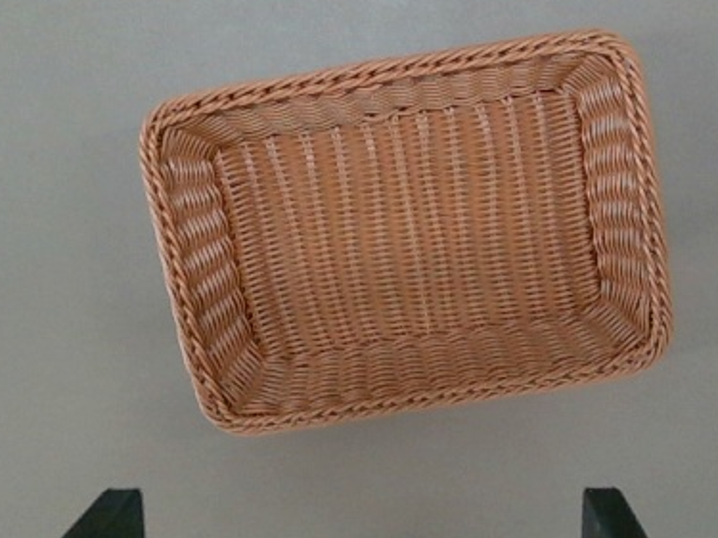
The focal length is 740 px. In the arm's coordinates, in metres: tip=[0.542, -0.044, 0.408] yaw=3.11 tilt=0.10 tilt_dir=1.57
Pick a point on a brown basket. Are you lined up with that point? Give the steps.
Brown basket: at (420, 230)
Where the gripper would land: (396, 207)
Error right in the picture: about 0.018 m
Error up in the picture: about -0.018 m
Picture right, in the arm's axes = (cos(yaw), sin(yaw)) = (cos(3.11), sin(3.11)) = (-1.000, 0.032)
Picture up, in the arm's axes = (-sin(yaw), cos(yaw)) = (-0.032, -1.000)
Move = error right * picture right + error up * picture up = 0.018 * (-1.000, 0.032) + (-0.018) * (-0.032, -1.000) = (-0.017, 0.019) m
Target = tip + move = (0.542, -0.044) + (-0.017, 0.019) = (0.525, -0.025) m
Distance to move = sqrt((-0.017)^2 + 0.019^2) = 0.025 m
Lined up (within 0.02 m)? 0.025 >= 0.02, so no
